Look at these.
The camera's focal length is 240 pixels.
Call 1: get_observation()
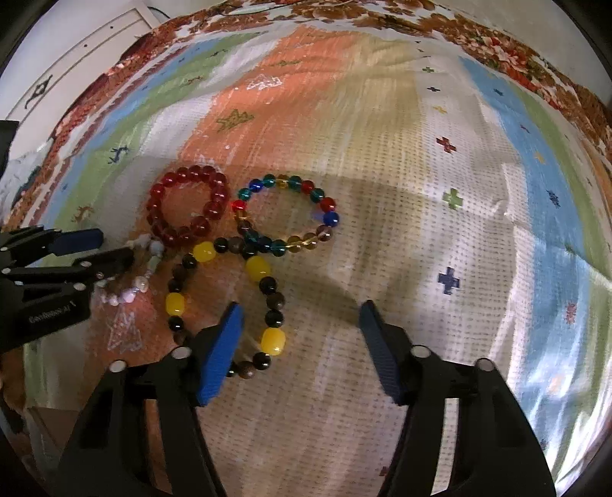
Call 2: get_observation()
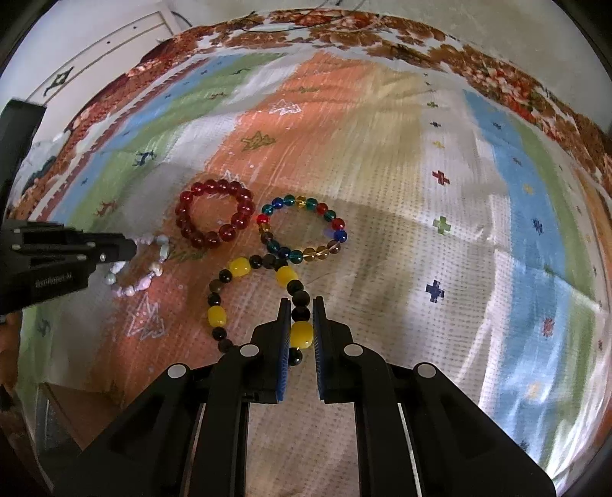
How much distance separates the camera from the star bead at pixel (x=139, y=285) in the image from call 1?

Approximately 12.6cm.

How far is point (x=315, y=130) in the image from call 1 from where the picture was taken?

Approximately 16.9cm.

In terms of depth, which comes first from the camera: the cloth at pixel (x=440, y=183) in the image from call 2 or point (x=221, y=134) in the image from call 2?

The cloth at pixel (x=440, y=183) in the image from call 2.

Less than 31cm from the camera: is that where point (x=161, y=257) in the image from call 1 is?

Yes.

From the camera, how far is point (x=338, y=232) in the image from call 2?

Approximately 16.4cm.

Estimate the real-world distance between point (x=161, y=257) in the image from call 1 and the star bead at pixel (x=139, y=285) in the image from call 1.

Approximately 2.5cm.

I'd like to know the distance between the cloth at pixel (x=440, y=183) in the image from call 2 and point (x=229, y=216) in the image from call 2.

Approximately 18.9cm.

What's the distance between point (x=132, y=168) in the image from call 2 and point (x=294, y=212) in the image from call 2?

Approximately 22.6cm.

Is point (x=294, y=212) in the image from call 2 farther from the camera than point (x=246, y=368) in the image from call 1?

Yes.

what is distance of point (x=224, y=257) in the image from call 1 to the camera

Approximately 13.5cm.

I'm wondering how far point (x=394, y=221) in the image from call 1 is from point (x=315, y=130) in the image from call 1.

Approximately 9.7cm.

